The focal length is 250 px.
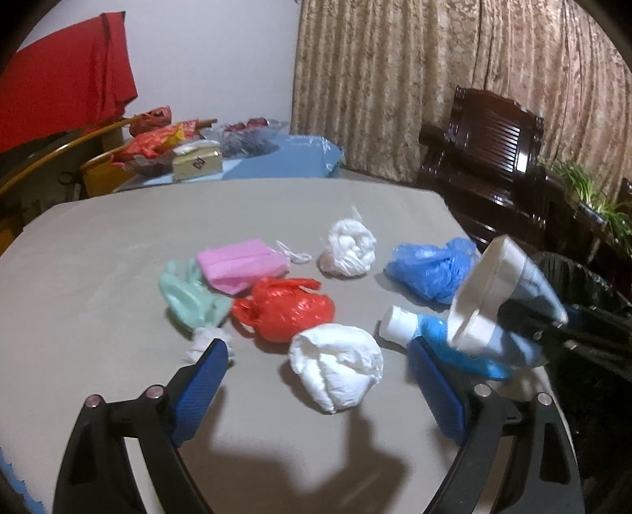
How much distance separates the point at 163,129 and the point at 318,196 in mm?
576

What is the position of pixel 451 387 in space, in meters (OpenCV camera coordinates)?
(0.048, 0.045, 0.069)

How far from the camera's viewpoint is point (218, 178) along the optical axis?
0.499m

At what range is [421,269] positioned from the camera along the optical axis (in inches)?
8.61

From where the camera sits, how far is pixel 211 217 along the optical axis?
352mm

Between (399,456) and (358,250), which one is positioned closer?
(399,456)

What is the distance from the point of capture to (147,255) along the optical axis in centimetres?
27.3

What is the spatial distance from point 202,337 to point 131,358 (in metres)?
0.086

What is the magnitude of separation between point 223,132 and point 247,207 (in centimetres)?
40.0

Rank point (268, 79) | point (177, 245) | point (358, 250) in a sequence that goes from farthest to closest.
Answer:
point (268, 79) → point (177, 245) → point (358, 250)

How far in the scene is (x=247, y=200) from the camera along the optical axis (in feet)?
1.312

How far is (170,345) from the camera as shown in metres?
0.175

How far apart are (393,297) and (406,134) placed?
2.026 m

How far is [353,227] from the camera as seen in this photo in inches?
9.67

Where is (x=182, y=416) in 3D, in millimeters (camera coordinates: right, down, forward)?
(-45, 52, 61)

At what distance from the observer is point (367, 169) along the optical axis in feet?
7.069

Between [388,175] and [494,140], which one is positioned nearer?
[494,140]

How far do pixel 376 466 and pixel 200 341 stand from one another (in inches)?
5.73

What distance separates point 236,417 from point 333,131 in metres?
2.380

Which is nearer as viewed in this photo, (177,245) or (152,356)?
(152,356)

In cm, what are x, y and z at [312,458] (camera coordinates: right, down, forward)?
(-0.3, 12.4, 11.6)

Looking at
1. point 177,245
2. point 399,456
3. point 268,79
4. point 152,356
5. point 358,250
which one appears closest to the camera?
point 399,456

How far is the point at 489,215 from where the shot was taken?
1006 millimetres
